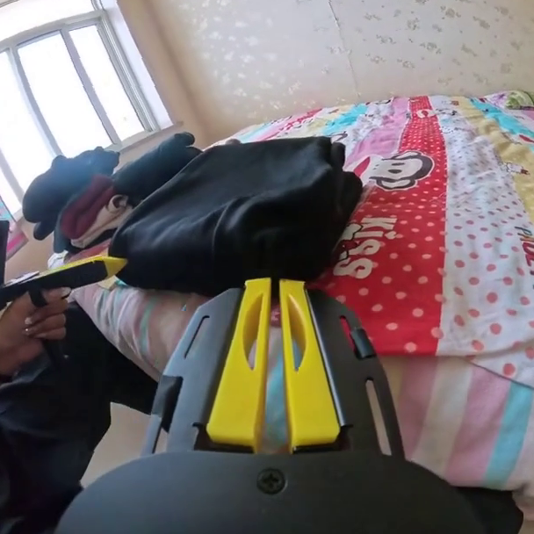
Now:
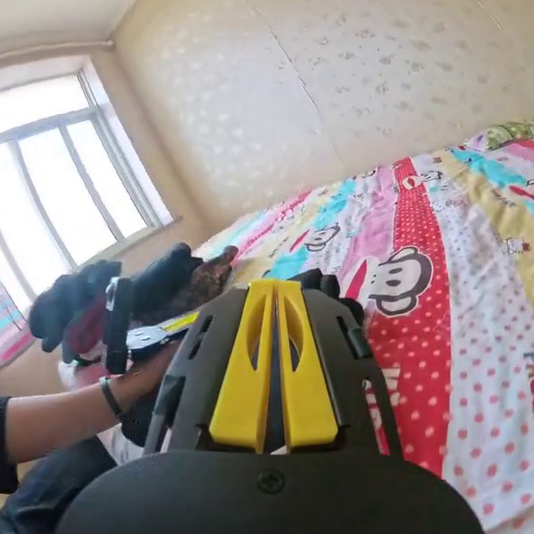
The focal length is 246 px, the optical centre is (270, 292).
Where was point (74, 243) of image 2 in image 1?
[68, 144]
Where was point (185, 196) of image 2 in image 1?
[188, 102]
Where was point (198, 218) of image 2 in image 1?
[199, 123]
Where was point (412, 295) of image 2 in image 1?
[411, 179]
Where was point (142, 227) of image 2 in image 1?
[140, 130]
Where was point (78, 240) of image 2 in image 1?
[73, 140]
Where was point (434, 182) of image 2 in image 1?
[447, 116]
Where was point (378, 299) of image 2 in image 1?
[379, 179]
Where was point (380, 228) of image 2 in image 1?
[387, 138]
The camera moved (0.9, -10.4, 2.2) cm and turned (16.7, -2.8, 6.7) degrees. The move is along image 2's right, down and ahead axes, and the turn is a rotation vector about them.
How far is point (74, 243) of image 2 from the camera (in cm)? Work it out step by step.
Match in image 1: (68, 144)
Lens distortion: too large to triangulate
Estimated depth ≈ 141.3 cm
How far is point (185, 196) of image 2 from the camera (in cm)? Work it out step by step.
Match in image 1: (188, 102)
Lens distortion: too large to triangulate
Estimated depth ≈ 199.8 cm
